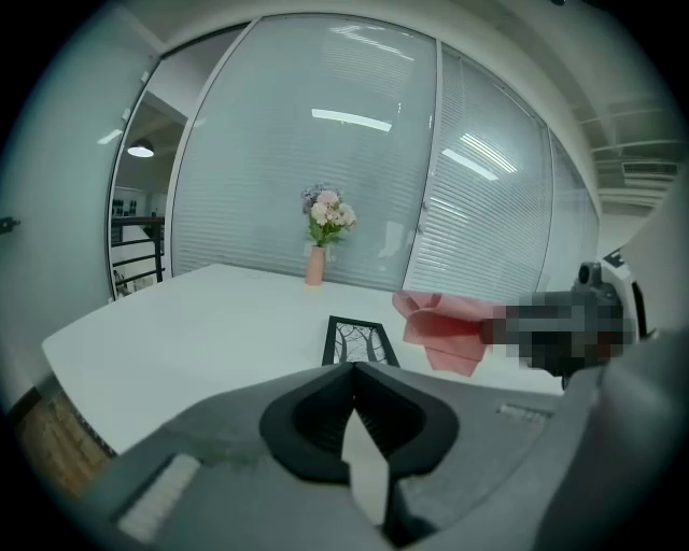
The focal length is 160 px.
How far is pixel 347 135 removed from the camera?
495 mm

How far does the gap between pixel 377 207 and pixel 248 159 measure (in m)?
0.541

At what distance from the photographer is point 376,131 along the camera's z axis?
49.5cm

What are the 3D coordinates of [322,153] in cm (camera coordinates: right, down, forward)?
(-9.1, -46.0, 51.0)

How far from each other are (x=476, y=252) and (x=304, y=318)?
79.4 cm

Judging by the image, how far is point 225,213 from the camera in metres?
0.541

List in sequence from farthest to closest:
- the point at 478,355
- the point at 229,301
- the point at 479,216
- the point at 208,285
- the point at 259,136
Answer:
1. the point at 479,216
2. the point at 259,136
3. the point at 208,285
4. the point at 229,301
5. the point at 478,355

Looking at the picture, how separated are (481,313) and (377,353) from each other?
168 millimetres

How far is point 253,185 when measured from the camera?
20.61 inches

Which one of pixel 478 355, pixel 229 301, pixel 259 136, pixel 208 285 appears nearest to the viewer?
pixel 478 355

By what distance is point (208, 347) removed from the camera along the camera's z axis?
17.7cm

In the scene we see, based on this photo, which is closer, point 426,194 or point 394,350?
point 394,350

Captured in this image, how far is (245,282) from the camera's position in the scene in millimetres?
434

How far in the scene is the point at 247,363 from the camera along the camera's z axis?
6.95 inches

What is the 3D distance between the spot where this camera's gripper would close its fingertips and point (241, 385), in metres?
0.147

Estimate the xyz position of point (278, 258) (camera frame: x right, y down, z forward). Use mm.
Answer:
(-269, -74, 605)

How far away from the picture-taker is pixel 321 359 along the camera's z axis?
21.7 cm

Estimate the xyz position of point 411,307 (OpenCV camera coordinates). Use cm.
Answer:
(7.4, 3.4, 17.8)

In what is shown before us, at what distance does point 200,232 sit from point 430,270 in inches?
39.51

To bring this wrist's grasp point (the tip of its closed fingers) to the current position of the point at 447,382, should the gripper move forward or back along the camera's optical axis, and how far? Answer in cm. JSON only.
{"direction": "back", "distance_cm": 4.5}

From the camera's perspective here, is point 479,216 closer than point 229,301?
No

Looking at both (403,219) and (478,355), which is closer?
(478,355)

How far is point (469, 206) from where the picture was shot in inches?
23.17

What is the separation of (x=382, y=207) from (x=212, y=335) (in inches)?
24.41

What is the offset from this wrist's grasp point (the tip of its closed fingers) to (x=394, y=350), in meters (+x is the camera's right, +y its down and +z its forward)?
(0.077, 0.077, 0.160)

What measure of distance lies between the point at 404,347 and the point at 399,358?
0.135ft

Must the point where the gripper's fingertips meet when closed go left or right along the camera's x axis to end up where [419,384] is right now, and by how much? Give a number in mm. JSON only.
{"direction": "right", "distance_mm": 29}
